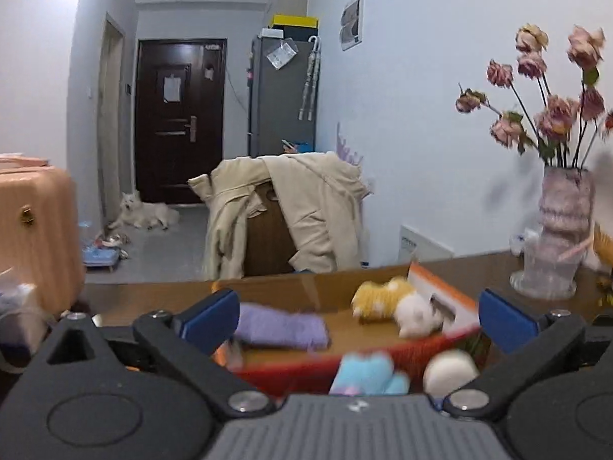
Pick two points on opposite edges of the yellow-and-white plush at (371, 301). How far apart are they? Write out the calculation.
True size: about 8.4 cm
Edges: (351, 304), (406, 296)
Size in the image = sqrt((406 - 351)^2 + (304 - 296)^2) = 56 px
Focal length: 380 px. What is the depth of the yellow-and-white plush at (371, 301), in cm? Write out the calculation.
Distance from the camera = focal length * true size / size in the image = 380 * 8.4 / 56 = 57.0 cm
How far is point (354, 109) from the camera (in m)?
2.331
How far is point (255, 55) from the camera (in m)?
2.879
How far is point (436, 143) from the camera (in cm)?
150.8
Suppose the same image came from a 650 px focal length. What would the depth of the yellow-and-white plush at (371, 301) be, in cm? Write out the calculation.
Distance from the camera = focal length * true size / size in the image = 650 * 8.4 / 56 = 97.5 cm
